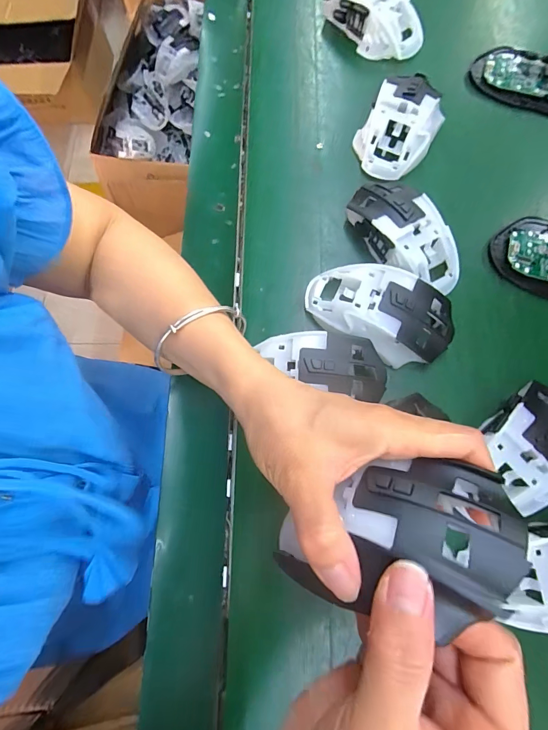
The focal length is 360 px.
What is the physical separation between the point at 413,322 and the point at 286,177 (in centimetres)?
19.3

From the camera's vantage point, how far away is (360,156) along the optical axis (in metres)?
0.344

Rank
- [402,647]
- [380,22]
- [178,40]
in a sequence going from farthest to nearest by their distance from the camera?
[178,40], [380,22], [402,647]

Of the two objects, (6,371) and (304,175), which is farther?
(304,175)

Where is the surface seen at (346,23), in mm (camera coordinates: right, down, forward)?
(77, -365, 385)

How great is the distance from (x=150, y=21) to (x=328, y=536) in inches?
42.70

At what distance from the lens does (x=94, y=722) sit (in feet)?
1.140

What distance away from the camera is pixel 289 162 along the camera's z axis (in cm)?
35.5

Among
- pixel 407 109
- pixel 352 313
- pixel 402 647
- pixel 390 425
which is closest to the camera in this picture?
pixel 402 647

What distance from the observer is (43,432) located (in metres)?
0.200

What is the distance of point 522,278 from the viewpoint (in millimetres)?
305

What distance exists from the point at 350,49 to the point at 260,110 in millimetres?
123

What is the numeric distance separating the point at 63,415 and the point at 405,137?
0.358m

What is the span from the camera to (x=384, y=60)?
1.242ft

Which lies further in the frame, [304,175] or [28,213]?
[304,175]

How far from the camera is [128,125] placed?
767 mm

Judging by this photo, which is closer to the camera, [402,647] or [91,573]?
[402,647]

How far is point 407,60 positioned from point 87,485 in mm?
495

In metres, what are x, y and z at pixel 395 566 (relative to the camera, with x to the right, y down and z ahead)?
(0.045, 0.074, 0.133)

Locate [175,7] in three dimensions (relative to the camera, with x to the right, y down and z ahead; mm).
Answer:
(-204, -738, 744)

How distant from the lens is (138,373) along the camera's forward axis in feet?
1.491

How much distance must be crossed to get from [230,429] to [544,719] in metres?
0.616

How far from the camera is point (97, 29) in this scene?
126.3cm
